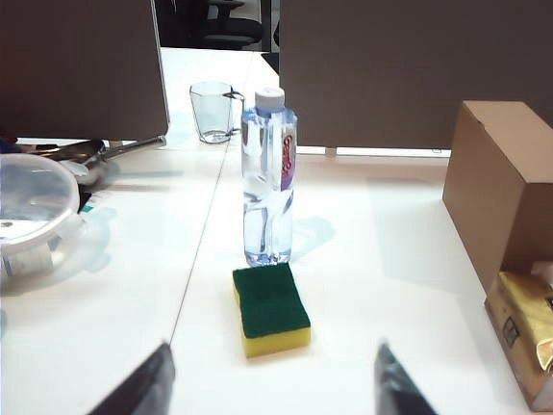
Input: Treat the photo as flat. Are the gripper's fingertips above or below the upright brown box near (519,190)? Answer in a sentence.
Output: The gripper's fingertips appear below the upright brown box near (519,190) in the photo.
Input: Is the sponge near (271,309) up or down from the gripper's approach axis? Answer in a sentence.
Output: For pointing at the sponge near (271,309), the required vertical shift in gripper coordinates is down.
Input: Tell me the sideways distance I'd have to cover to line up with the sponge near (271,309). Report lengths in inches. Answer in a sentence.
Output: The left-right offset of the sponge near (271,309) with respect to the end effector is 1.6 in left.
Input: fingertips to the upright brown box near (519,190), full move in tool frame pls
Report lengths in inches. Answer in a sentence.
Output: The fingertips will meet the upright brown box near (519,190) after a gripper-frame move of 8.7 in right, 5.8 in down and 13.3 in forward.
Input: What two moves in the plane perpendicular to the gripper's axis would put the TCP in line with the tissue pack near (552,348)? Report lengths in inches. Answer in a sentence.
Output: The sideways and vertical offset from the gripper's axis to the tissue pack near (552,348) is 9.0 in right and 9.9 in down.
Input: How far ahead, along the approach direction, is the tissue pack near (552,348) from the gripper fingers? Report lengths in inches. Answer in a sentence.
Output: The along-axis distance from the fingertips to the tissue pack near (552,348) works out to 8.8 in.
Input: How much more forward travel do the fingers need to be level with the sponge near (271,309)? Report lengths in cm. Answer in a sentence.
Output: The gripper's remaining advance to be level with the sponge near (271,309) is 28.3 cm.
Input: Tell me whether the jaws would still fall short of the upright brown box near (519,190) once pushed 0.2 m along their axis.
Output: yes
